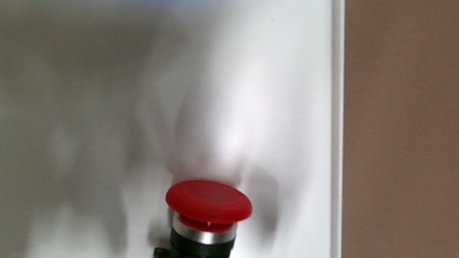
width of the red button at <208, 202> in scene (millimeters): 38
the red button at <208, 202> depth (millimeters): 150
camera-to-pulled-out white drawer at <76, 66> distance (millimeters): 161
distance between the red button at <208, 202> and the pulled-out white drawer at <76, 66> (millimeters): 88
